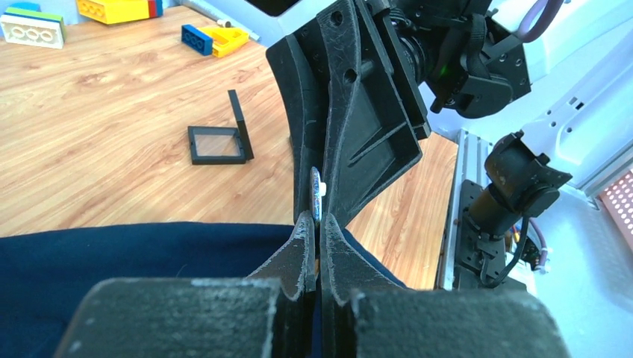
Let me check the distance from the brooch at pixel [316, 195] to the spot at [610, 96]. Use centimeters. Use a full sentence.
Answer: The spot at [610, 96] lies at a distance from the brooch at pixel [316, 195] of about 37 cm.
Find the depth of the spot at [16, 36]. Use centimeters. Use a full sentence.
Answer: Measured from the camera, the spot at [16, 36] is 47 cm away.
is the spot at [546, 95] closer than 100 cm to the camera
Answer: Yes
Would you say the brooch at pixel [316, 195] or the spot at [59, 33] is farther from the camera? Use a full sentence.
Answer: Checking the brooch at pixel [316, 195] against the spot at [59, 33], the farther from the camera turns out to be the spot at [59, 33].
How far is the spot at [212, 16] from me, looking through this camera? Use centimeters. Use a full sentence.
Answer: From the viewpoint of this photo, the spot at [212, 16] is 74 cm away.
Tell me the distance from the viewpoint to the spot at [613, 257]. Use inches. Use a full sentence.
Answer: The estimated depth of the spot at [613, 257] from the camera is 22 in.
